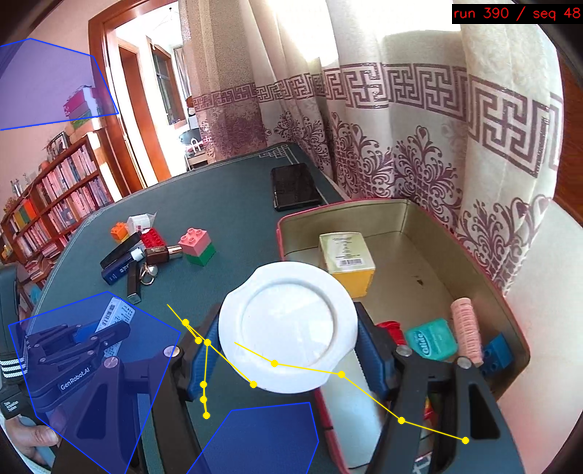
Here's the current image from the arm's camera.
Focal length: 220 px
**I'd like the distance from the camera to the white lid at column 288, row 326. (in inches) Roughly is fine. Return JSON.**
{"value_in": 4}

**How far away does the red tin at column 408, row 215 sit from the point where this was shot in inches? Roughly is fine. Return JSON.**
{"value_in": 10}

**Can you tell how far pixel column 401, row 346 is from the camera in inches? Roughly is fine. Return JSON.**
{"value_in": 3}

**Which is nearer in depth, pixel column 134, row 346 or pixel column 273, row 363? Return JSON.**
{"value": "pixel column 273, row 363"}

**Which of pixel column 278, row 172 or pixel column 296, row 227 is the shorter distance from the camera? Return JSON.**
{"value": "pixel column 296, row 227"}

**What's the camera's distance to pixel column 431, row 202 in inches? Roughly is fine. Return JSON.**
{"value_in": 8}

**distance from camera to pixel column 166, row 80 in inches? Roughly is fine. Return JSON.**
{"value_in": 109}

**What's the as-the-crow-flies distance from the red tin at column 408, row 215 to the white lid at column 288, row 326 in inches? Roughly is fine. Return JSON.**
{"value_in": 9}

